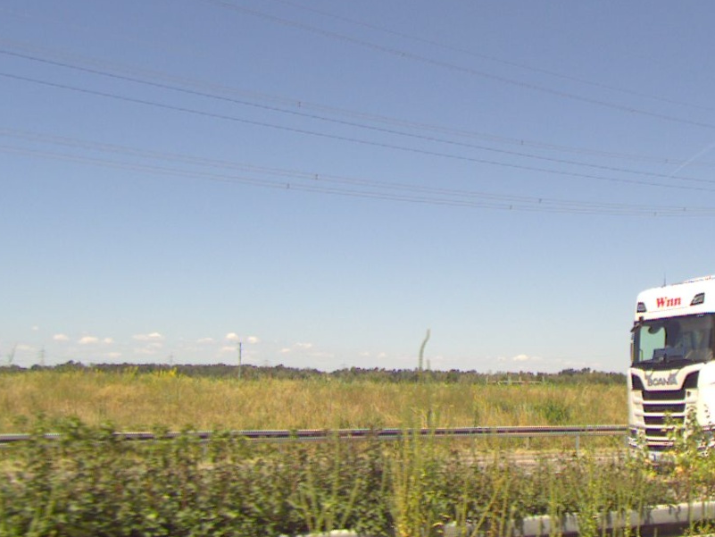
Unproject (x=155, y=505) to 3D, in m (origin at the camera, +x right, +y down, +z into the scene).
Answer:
(-0.86, 0.98, 3.79)

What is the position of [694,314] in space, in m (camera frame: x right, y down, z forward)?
(7.18, 0.91, 18.07)

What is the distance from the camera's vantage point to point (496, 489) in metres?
4.27

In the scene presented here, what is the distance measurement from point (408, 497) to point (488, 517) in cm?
49

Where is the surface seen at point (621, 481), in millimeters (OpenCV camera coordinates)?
(1467, 1125, 4679)

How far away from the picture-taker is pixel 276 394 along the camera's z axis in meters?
27.8

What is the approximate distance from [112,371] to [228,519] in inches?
988

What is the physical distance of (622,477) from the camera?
16.2ft

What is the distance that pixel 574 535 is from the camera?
4.37 meters

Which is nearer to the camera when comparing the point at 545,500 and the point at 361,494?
the point at 361,494

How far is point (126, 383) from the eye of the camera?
26238 mm

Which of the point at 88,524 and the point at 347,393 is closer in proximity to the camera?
the point at 88,524

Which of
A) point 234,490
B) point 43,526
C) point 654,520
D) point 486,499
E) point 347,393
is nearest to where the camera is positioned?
point 43,526

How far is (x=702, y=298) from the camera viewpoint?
58.7 ft

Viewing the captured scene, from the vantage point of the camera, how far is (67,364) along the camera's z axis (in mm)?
27321

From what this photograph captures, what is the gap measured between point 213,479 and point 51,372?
24.1 metres

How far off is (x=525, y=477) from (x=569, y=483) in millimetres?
345

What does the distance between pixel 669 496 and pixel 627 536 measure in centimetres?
75

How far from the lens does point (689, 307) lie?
18.1 metres

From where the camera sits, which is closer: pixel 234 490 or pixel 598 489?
pixel 234 490

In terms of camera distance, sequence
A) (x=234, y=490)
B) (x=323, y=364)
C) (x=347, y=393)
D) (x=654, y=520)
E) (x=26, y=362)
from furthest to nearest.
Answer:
1. (x=323, y=364)
2. (x=347, y=393)
3. (x=26, y=362)
4. (x=654, y=520)
5. (x=234, y=490)

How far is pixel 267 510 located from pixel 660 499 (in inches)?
93.8

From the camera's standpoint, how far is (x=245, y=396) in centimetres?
2700
